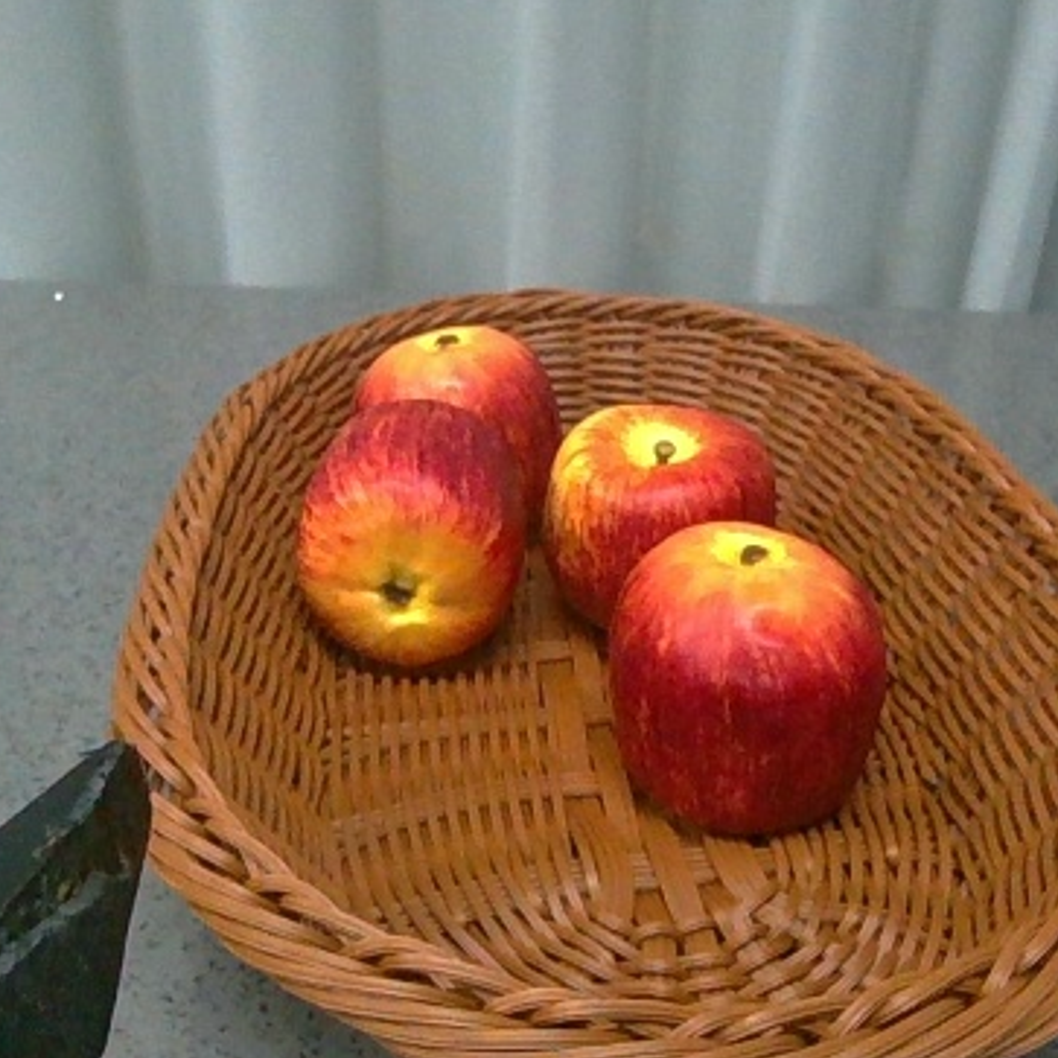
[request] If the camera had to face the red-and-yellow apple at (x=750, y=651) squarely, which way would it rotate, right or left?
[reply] right
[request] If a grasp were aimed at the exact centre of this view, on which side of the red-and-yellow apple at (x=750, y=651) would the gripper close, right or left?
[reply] left
